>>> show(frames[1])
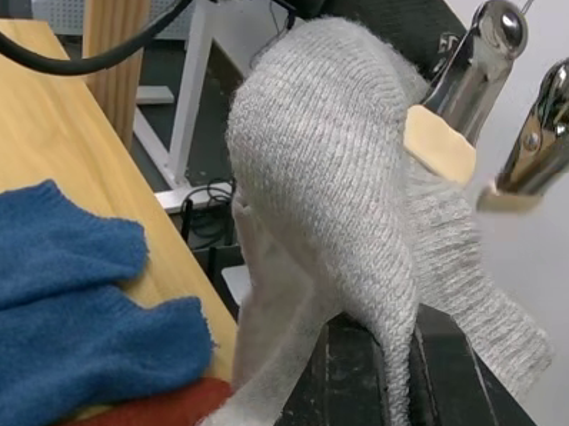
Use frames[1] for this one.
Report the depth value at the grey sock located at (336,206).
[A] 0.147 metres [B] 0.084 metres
B
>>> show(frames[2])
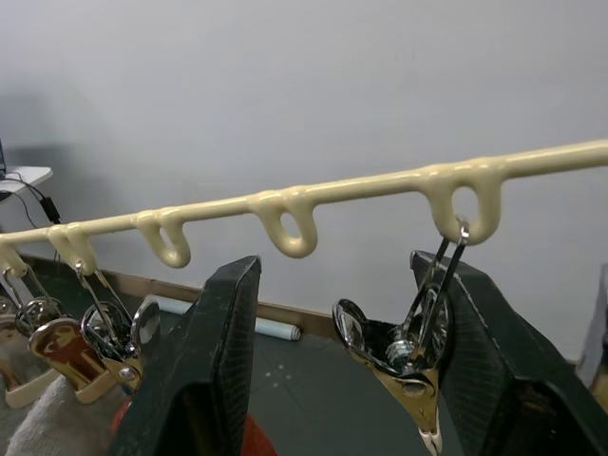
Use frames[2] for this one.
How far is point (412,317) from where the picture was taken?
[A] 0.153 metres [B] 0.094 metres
B
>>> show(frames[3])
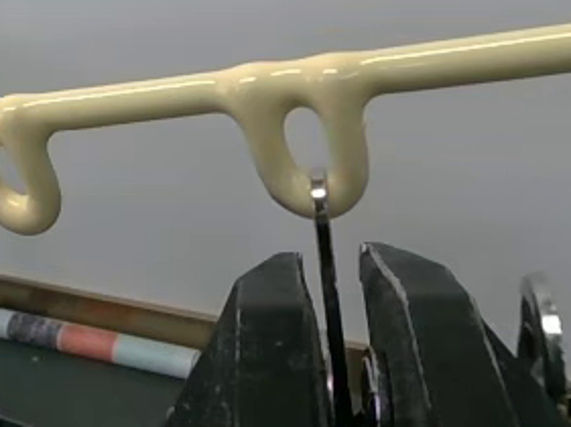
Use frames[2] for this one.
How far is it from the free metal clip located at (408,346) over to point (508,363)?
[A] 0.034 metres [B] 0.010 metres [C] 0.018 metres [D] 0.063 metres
A
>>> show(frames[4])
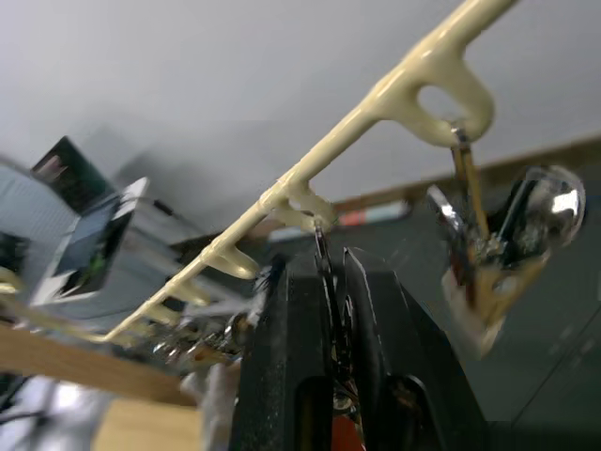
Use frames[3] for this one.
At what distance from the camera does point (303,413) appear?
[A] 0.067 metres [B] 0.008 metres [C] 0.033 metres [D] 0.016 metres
A
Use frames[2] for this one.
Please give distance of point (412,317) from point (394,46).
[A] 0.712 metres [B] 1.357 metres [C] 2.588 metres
A
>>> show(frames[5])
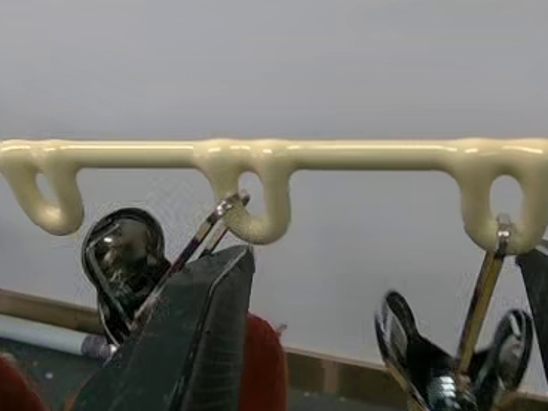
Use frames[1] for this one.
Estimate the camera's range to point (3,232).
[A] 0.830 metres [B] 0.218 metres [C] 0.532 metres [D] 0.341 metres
D
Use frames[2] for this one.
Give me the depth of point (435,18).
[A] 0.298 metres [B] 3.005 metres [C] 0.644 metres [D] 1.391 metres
C
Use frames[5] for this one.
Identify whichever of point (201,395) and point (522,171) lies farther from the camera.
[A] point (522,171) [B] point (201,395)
A
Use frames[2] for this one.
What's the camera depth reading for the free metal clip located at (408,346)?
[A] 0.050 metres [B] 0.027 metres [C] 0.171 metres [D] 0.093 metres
D
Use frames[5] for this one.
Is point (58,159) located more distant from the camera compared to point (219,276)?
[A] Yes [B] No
A
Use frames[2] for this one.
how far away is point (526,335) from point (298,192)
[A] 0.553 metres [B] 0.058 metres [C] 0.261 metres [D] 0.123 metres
B
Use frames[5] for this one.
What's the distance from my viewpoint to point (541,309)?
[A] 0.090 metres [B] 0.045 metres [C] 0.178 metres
A
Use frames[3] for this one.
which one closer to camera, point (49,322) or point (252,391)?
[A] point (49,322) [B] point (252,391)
B
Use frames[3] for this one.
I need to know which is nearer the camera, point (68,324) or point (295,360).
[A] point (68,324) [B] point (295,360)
B
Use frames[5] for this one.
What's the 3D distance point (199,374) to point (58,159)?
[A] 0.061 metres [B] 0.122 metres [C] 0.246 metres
A
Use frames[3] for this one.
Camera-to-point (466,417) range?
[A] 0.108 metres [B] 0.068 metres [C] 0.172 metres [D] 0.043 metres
B
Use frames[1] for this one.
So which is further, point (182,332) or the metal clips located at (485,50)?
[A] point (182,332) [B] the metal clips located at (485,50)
A
